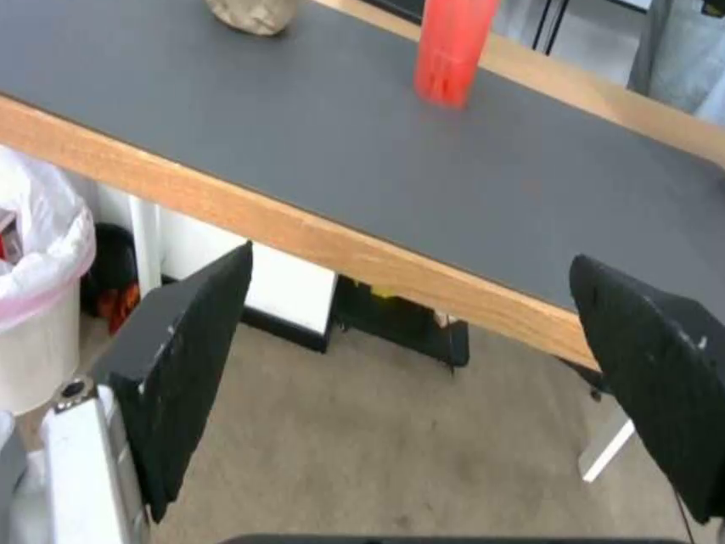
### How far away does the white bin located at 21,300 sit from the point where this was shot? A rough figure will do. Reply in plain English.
Looks like 0.75 meters.

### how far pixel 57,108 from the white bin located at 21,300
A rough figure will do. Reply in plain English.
Looks like 0.67 meters.

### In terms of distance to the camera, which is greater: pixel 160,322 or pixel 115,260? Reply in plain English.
The farther one is pixel 115,260.

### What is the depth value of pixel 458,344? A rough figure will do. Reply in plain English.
It's roughly 1.35 meters from the lens.

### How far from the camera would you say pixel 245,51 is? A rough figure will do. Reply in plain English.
Pixel 245,51 sits about 0.37 meters away.

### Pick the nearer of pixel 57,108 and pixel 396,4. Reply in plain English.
Should be pixel 57,108.

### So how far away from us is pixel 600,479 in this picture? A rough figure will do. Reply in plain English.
1.21 meters, roughly.

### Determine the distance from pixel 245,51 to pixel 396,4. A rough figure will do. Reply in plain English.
0.35 meters or so.

